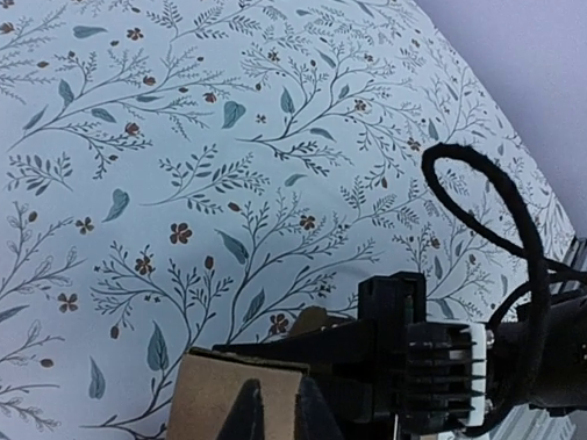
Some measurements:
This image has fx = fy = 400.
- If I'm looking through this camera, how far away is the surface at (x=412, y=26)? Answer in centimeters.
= 54.6
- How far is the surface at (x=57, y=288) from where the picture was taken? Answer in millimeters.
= 223
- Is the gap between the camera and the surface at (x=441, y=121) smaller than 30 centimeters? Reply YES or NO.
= NO
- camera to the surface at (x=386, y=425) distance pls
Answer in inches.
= 6.7
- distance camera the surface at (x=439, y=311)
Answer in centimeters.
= 35.0
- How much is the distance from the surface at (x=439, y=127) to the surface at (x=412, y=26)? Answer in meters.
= 0.203
